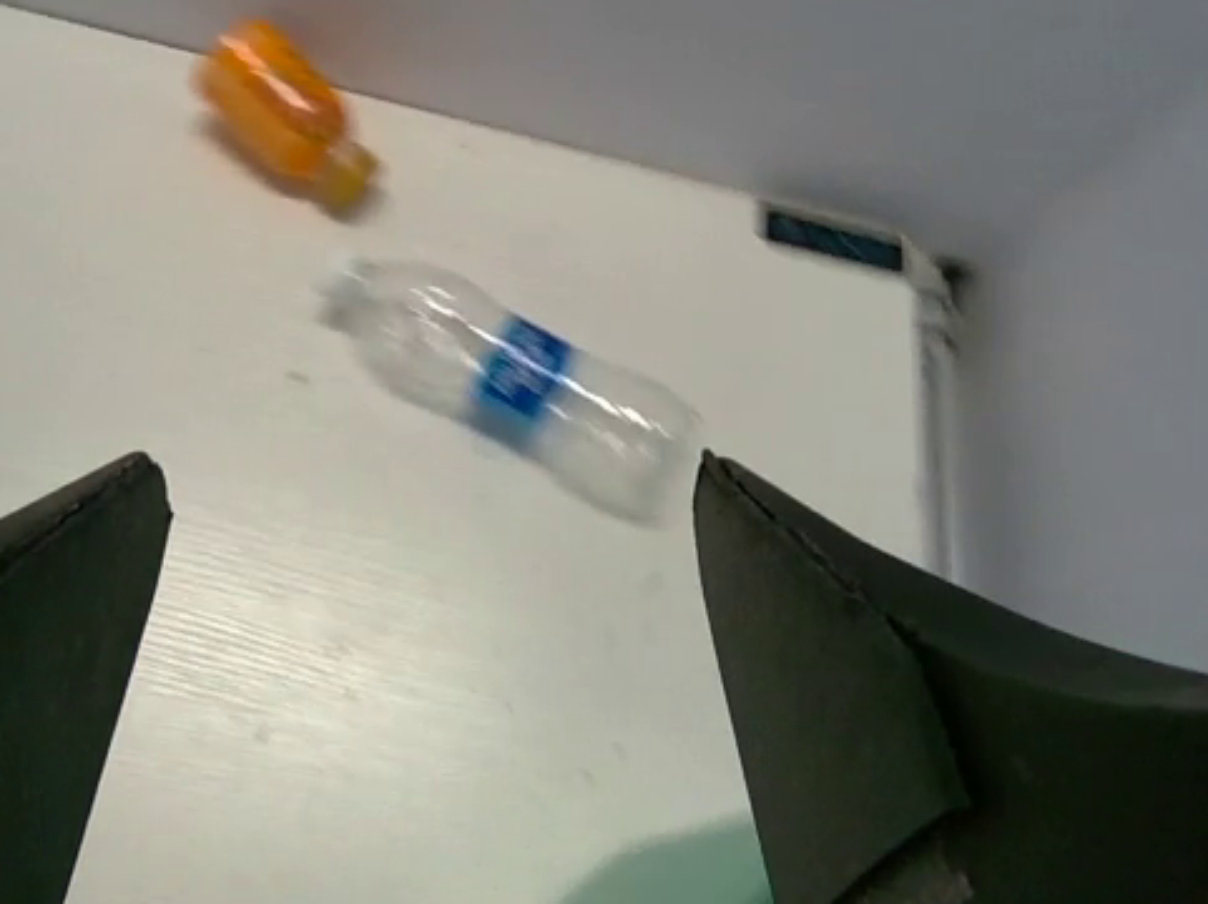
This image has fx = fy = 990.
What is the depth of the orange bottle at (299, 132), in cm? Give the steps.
True span ≈ 12.6 cm
Edge pixels: (216, 40), (361, 201)
Apparent span = √((361 - 216)² + (201 - 40)²) = 217 px
Depth = focal length · true span / apparent span = 990 · 12.6 / 217 = 57.5 cm
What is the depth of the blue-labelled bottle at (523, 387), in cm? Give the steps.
True span ≈ 24.0 cm
Edge pixels: (327, 279), (677, 472)
Apparent span = √((677 - 327)² + (472 - 279)²) = 400 px
Depth = focal length · true span / apparent span = 990 · 24.0 / 400 = 59.4 cm
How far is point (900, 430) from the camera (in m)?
0.626
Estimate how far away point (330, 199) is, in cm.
62.7
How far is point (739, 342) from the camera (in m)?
0.635
